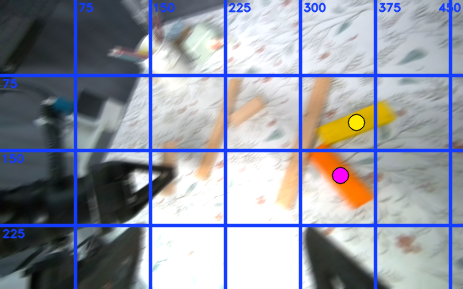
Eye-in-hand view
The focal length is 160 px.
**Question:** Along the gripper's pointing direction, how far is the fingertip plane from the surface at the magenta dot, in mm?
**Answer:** 128 mm

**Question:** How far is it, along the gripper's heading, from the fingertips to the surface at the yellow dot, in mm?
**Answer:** 169 mm

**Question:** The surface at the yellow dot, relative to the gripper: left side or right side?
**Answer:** right

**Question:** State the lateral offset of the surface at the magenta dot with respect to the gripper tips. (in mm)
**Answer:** 167 mm to the right

